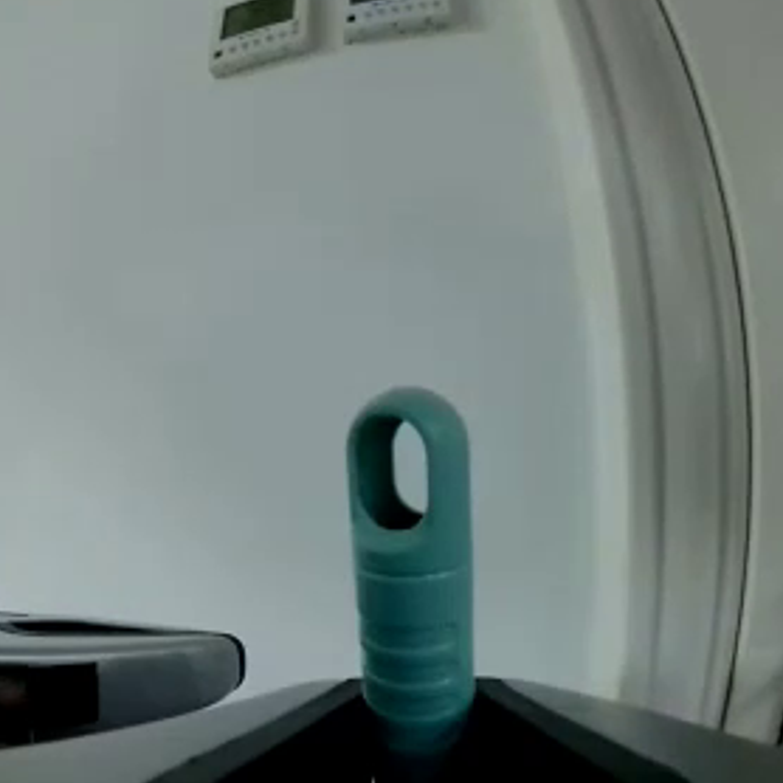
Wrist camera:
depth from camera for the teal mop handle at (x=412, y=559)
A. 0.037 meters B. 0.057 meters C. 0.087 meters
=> C. 0.087 meters
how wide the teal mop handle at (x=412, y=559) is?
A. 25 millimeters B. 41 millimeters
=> A. 25 millimeters
